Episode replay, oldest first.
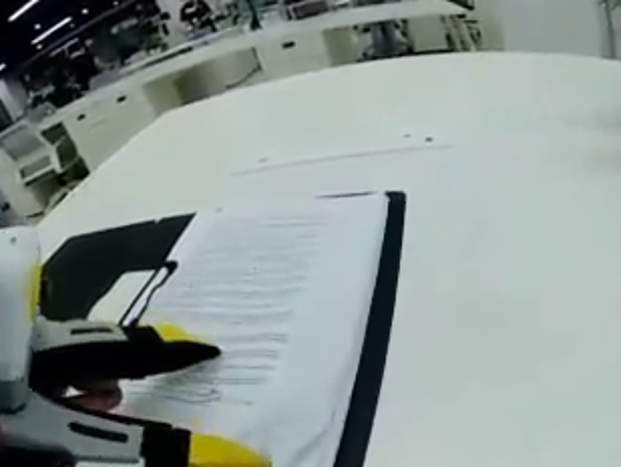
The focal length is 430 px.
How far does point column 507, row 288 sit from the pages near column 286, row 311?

163 mm

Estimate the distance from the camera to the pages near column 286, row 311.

299 mm

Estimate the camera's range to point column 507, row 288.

285 mm

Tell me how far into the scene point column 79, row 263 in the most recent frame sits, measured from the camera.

497 mm

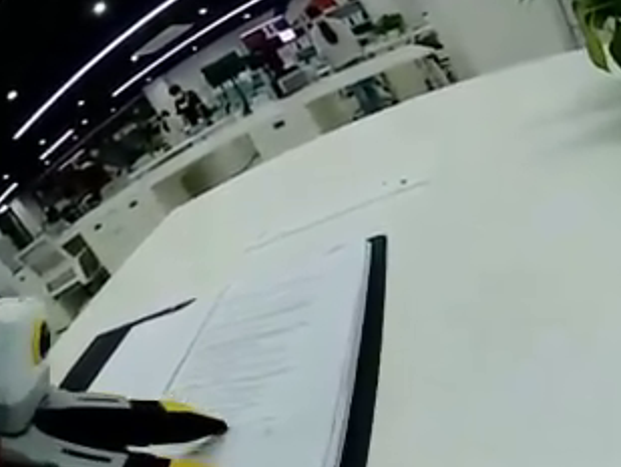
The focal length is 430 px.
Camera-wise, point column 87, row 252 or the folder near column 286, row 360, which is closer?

the folder near column 286, row 360

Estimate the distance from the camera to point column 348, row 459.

221 mm

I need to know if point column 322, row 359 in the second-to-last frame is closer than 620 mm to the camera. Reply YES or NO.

YES

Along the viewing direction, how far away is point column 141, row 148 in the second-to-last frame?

902 mm

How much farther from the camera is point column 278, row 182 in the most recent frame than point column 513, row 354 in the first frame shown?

667 mm

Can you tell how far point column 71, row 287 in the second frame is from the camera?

3062 mm

